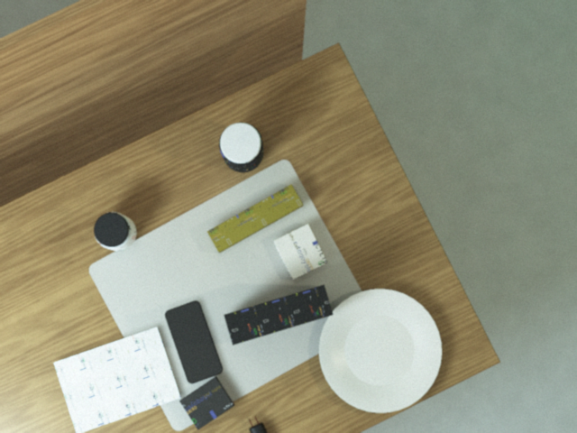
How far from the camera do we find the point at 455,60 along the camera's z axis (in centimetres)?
298.5

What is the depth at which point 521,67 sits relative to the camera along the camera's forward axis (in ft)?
9.790

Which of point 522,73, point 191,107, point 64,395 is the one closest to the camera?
point 64,395

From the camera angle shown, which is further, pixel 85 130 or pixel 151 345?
pixel 85 130

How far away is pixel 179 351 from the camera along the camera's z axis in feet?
6.676

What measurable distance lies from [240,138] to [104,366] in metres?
0.538

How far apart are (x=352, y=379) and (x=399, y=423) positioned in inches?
36.25

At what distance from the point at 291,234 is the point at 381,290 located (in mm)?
214

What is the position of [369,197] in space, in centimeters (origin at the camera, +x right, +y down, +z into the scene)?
(16.6, -4.0, 207.4)

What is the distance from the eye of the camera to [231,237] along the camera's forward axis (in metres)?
2.028

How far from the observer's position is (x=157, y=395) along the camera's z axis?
202.4cm

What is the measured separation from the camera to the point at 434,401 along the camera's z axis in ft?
9.510

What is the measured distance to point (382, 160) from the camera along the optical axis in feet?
6.828

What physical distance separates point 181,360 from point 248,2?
75.8 centimetres

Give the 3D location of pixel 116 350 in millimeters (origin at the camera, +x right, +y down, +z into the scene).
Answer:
(-347, 270, 2031)

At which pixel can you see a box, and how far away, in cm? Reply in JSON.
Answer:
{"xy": [255, 218], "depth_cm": 203.2}

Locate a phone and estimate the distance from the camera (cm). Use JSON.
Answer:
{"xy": [193, 342], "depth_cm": 203.7}

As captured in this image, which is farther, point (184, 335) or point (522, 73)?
point (522, 73)

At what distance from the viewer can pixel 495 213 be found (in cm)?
294.6
